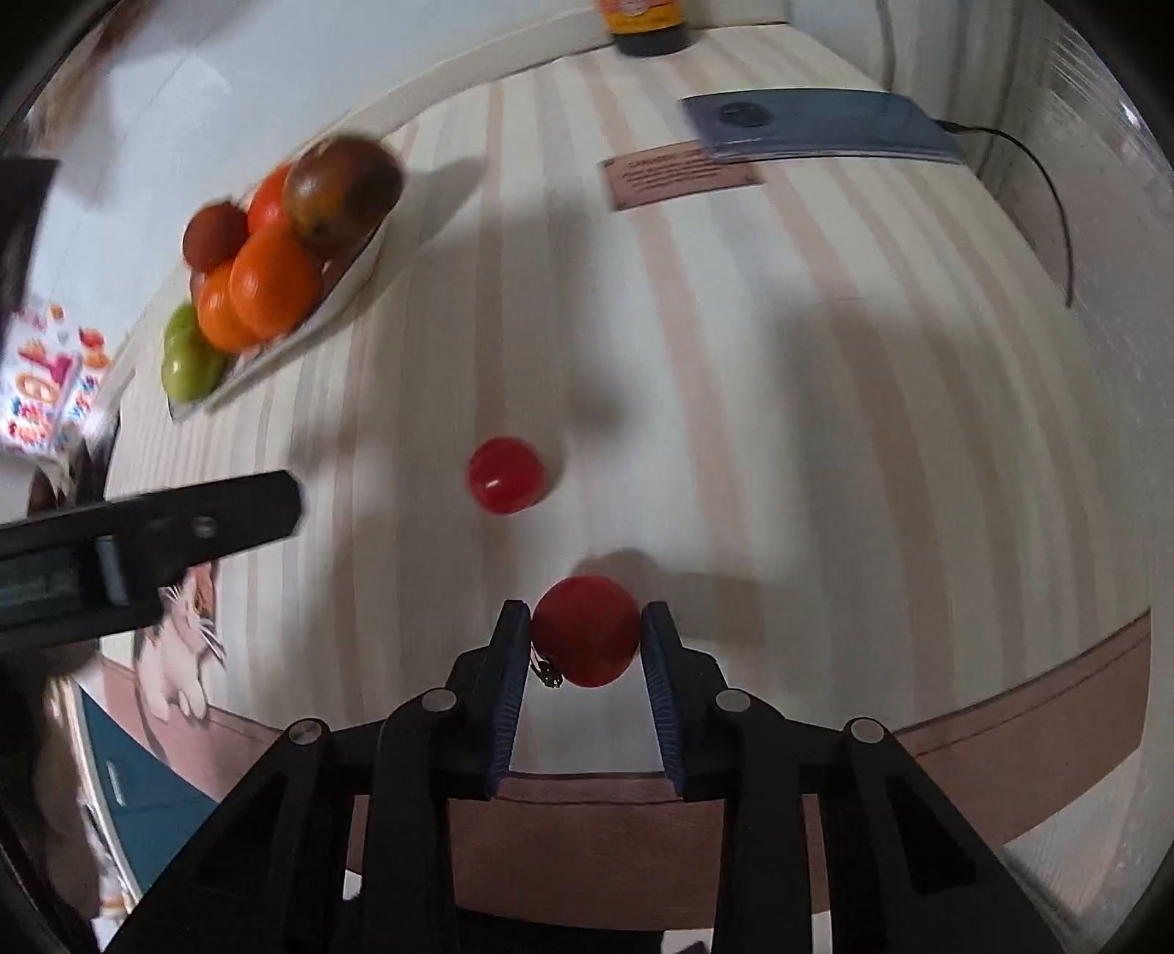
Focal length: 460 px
To reach the tray at pixel (344,295), which vertical direction in the picture must the smaller red fruit at pixel (505,474) travel?
A. down B. up

B.

Robot gripper fingers open to 0.5 inches: is the smaller red fruit at pixel (505,474) too wide to fit between them?
A. No B. Yes

B.

Right or left: which way would the tray at pixel (344,295) need to move to be horizontally centred in the frame?
A. right B. left

A.

